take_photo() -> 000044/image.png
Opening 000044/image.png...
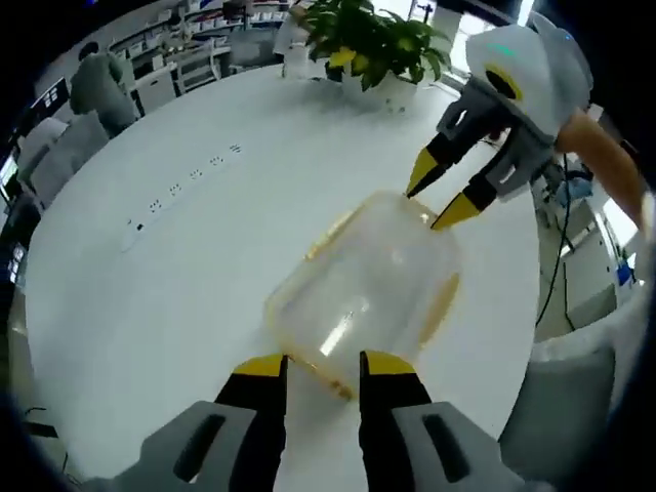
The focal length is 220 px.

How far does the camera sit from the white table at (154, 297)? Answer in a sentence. It's 0.195 metres away.
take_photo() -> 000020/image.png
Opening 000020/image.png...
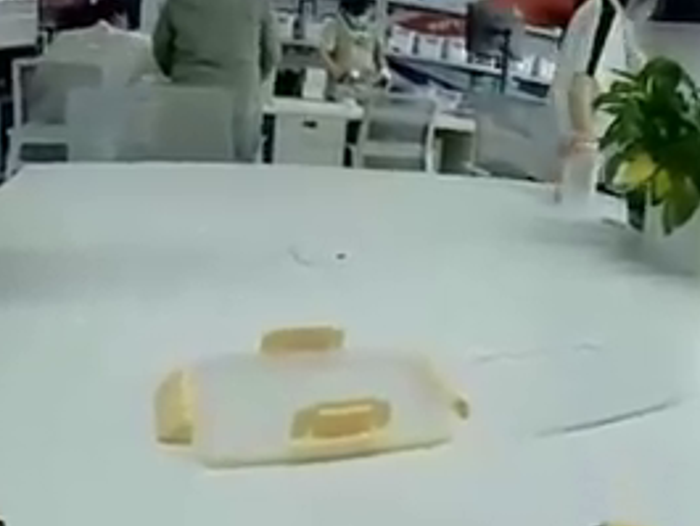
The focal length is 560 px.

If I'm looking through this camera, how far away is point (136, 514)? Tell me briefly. 0.251 metres, roughly.
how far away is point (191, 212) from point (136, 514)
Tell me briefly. Around 0.590 metres, point to point.
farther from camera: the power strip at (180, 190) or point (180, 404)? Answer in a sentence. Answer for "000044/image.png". The more distant is the power strip at (180, 190).
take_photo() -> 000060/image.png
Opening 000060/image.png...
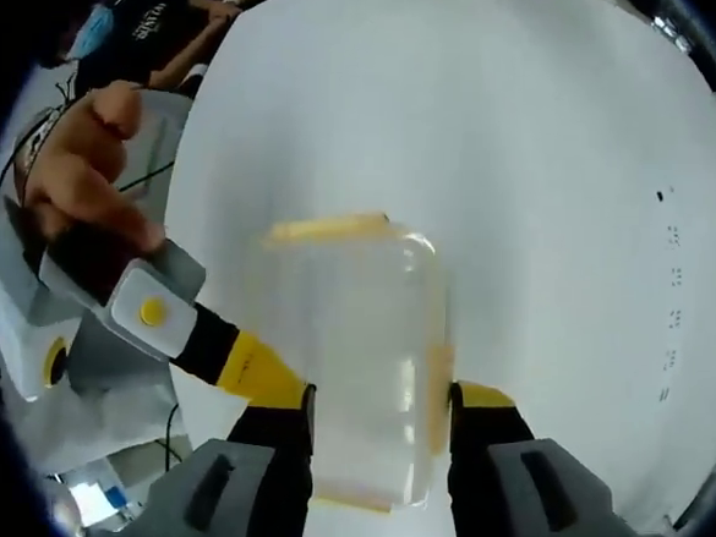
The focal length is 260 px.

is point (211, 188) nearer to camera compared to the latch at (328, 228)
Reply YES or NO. NO
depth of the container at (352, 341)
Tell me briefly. About 0.193 metres from the camera.
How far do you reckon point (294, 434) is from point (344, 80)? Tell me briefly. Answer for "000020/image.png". Just about 4.536 metres.
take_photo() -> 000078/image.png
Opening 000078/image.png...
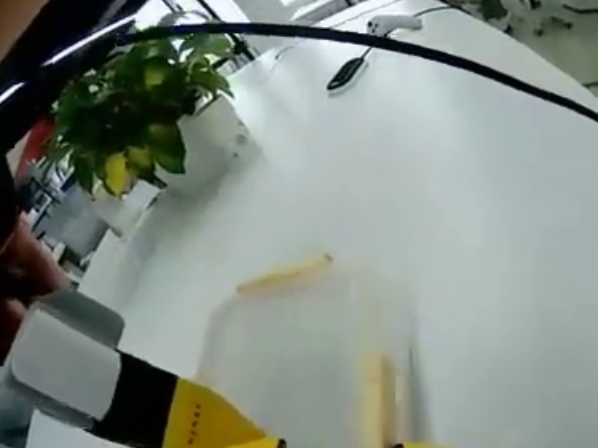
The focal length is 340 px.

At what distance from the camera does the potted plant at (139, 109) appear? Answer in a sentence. I'd estimate 0.452 metres.
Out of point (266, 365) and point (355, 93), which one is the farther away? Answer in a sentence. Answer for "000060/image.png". My answer is point (355, 93).
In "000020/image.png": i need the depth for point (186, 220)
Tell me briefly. Somewhere near 0.743 metres.
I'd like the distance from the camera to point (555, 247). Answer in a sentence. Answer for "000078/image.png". Point (555, 247) sits about 0.167 metres away.
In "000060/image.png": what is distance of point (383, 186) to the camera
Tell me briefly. Roughly 0.191 metres.
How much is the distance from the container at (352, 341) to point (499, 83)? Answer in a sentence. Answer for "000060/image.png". That's roughly 0.261 metres.
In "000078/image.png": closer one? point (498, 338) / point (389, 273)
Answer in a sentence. It's point (498, 338).
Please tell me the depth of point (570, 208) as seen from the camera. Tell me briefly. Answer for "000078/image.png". 0.177 metres.
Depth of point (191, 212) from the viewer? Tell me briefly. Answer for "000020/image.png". 0.791 metres.
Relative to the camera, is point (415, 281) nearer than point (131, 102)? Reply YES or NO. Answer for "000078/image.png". YES
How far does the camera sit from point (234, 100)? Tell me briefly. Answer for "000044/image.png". Roughly 0.454 metres from the viewpoint.
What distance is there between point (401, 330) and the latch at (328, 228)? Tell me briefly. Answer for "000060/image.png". Best guess: 0.095 metres.
